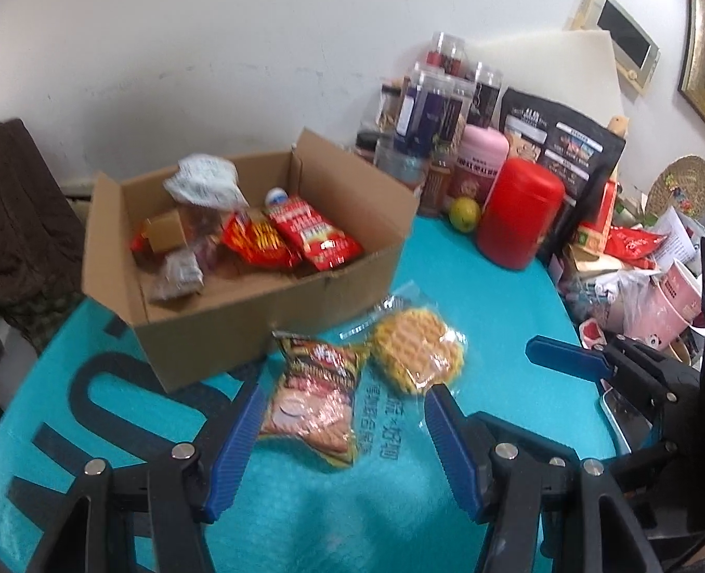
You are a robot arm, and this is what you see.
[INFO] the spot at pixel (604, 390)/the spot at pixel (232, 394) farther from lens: the spot at pixel (604, 390)
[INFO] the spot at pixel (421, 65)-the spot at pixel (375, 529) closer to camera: the spot at pixel (375, 529)
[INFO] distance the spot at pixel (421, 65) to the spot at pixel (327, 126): 23 centimetres
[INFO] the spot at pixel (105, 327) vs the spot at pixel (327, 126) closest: the spot at pixel (105, 327)
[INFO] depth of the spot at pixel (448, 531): 18 centimetres
